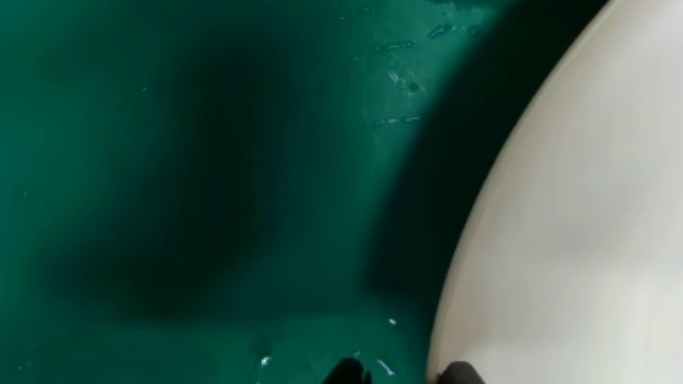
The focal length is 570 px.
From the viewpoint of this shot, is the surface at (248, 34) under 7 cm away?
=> No
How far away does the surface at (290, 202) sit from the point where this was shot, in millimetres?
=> 109 mm
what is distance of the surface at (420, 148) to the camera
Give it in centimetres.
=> 10.9 cm
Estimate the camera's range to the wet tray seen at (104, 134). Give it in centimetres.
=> 10.5 cm
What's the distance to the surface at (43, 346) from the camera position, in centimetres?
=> 11.1 cm
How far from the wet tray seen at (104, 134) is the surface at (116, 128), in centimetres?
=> 0.2 cm
